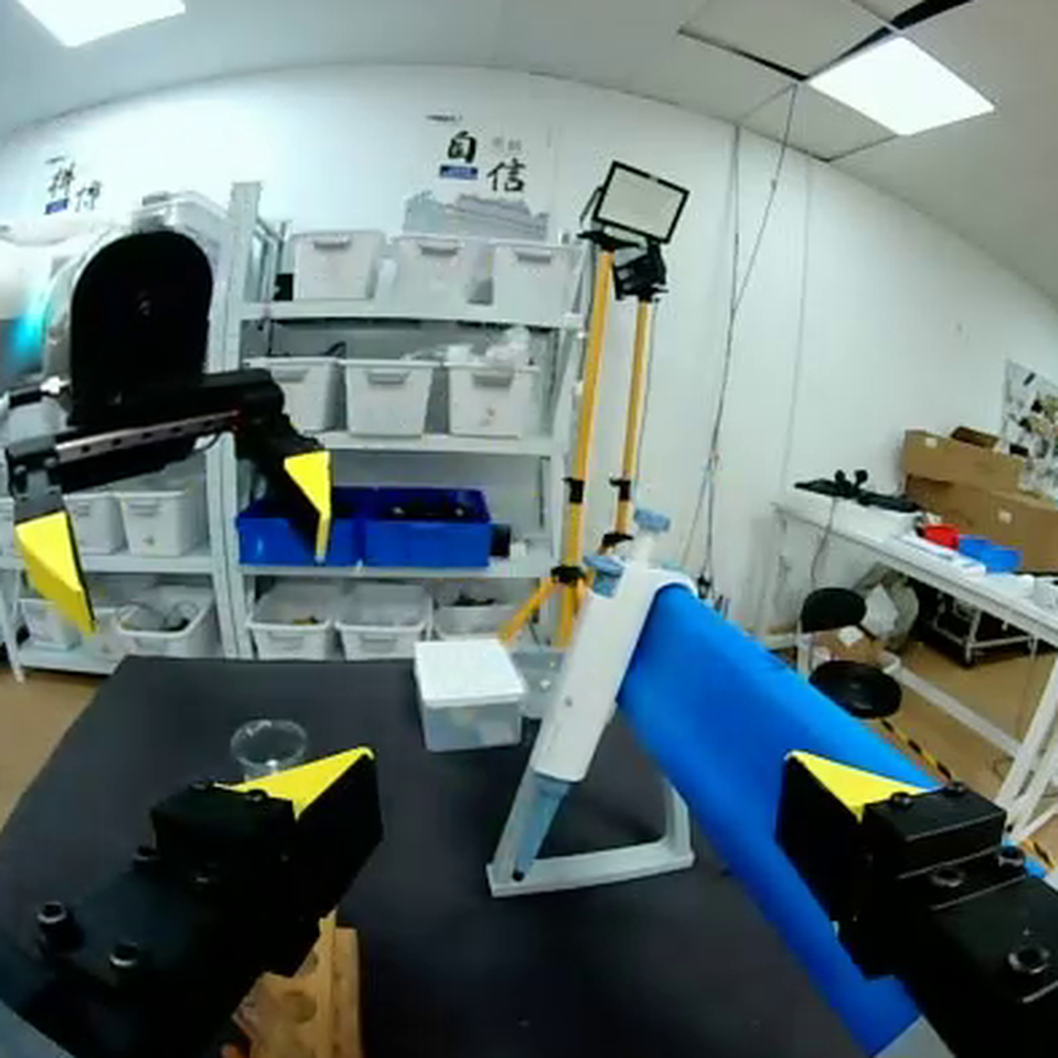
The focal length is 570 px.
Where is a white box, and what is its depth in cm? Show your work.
Pixel: (468, 678)
Edges: (419, 698), (526, 691)
Apparent size = √((526 − 419)² + (698 − 691)²) = 107 px
True size ≈ 10.7 cm
Distance from the camera = focal length × true size / apparent size = 570 × 10.7 / 107 = 57.0 cm
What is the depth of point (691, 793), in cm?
21.0
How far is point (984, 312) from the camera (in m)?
2.892
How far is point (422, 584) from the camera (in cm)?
217.6
